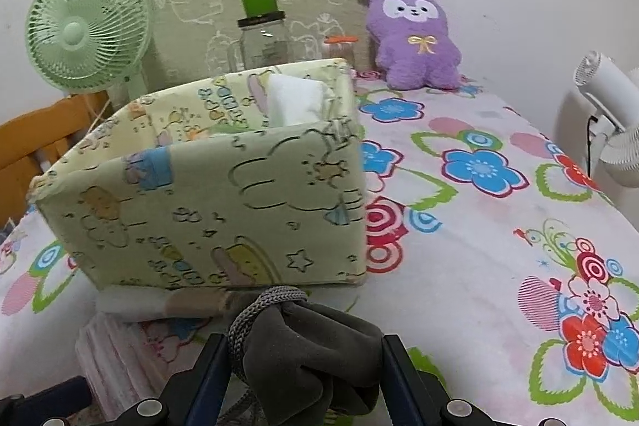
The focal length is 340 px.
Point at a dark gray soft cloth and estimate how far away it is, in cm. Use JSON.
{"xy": [310, 360], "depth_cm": 9.2}
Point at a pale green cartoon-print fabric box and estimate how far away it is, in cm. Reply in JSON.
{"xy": [167, 198], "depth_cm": 15.6}
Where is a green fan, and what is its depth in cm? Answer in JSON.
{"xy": [87, 29], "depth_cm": 31.1}
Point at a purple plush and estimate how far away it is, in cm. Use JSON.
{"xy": [417, 54], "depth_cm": 41.5}
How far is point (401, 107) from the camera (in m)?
0.391
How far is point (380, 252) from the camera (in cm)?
21.0
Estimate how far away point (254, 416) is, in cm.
13.0
